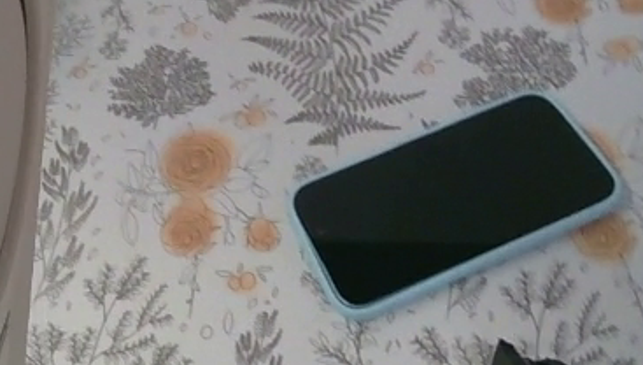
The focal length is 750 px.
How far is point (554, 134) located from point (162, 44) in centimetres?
22.7

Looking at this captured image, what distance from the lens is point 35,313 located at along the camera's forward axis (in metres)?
0.37

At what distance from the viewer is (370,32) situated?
17.72 inches

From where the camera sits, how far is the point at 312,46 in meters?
0.45

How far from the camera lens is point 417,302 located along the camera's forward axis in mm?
368

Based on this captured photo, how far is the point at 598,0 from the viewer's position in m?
0.46

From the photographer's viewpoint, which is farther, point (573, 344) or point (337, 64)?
point (337, 64)

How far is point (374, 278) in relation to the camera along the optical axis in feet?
1.18

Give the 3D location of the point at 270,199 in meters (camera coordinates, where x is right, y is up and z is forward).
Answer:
(-0.028, -0.008, 0.397)

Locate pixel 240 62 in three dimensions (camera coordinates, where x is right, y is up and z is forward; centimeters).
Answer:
(-4.9, 7.1, 44.2)

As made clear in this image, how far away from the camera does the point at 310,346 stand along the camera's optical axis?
0.36 meters

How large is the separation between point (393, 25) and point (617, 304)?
193 mm

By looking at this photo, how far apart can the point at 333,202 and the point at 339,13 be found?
13.6cm

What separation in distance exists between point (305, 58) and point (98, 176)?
0.14 m

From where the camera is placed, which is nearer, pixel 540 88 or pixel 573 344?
pixel 573 344

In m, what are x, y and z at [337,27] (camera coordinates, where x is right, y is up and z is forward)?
(0.008, 0.093, 0.453)

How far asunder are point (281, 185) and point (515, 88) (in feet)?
0.46

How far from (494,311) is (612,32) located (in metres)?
0.18

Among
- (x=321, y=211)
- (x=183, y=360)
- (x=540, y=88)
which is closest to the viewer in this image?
(x=183, y=360)

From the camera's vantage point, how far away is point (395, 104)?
0.42 meters

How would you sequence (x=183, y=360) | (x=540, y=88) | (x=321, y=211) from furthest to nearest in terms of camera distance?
(x=540, y=88)
(x=321, y=211)
(x=183, y=360)

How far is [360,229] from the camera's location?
0.37m

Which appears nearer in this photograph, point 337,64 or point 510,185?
point 510,185
